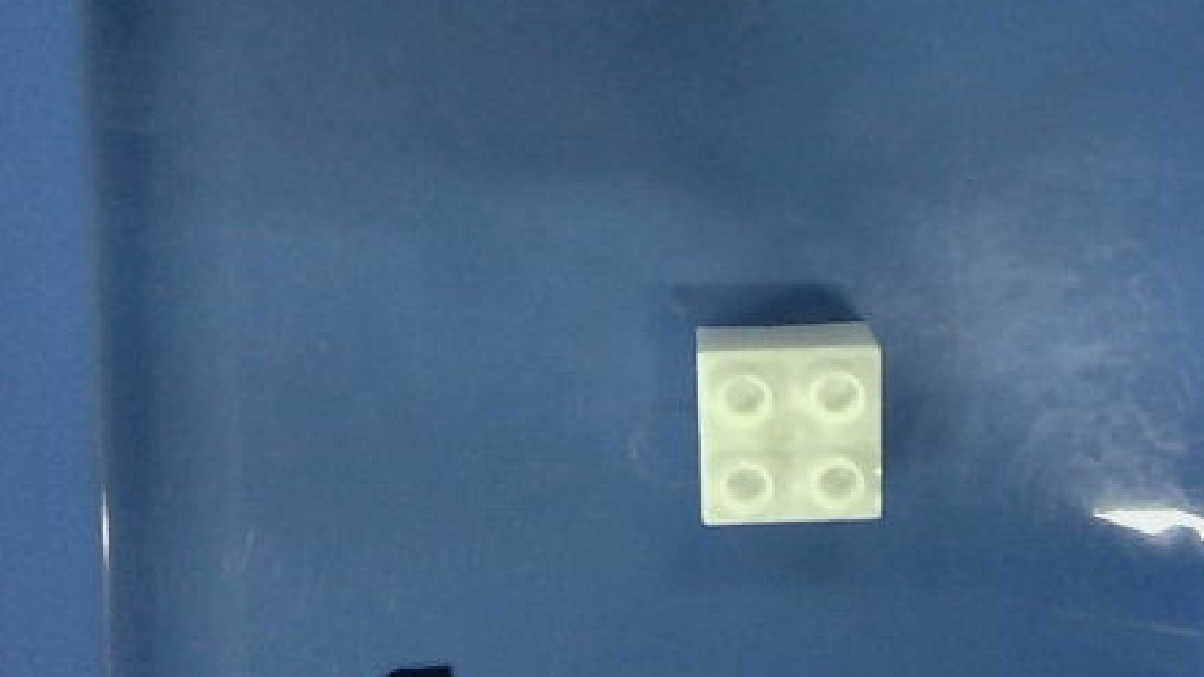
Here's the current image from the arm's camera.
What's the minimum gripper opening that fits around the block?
3.2 centimeters
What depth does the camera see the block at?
22.5 centimeters
